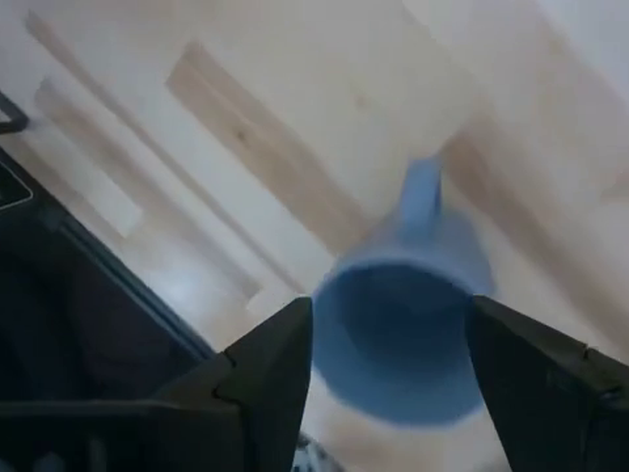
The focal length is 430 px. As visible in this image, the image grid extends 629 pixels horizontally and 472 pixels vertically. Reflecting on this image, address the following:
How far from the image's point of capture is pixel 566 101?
0.206 m

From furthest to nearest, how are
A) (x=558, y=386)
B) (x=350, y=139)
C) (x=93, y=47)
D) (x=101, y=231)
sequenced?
(x=101, y=231)
(x=93, y=47)
(x=350, y=139)
(x=558, y=386)

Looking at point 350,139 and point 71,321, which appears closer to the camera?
point 350,139

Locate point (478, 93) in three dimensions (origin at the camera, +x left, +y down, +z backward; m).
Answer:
(-0.088, -0.076, -0.219)

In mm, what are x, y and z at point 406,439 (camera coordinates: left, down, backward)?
(-73, 159, -325)

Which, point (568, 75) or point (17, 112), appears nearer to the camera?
point (568, 75)

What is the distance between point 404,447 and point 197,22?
1.096ft

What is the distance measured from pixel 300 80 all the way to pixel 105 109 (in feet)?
0.481

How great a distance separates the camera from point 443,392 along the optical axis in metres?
0.191

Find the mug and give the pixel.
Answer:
(400, 315)

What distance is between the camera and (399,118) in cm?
23.8

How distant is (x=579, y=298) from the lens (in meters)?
0.240

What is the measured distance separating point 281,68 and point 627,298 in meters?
0.242

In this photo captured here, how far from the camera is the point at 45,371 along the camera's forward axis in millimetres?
413

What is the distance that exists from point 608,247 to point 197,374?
0.241 m

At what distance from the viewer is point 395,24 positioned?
0.726ft

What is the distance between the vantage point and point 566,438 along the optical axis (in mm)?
62

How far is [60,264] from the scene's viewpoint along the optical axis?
37.2cm
